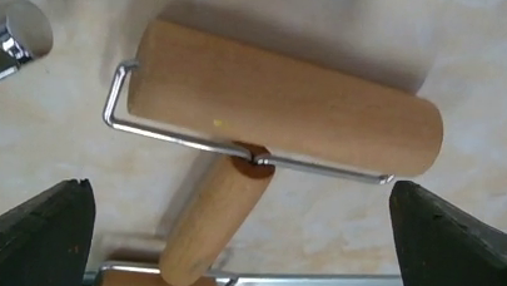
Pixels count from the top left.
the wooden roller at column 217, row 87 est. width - 0.030 metres
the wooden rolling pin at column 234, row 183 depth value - 0.204 metres
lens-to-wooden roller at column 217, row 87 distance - 0.163 metres
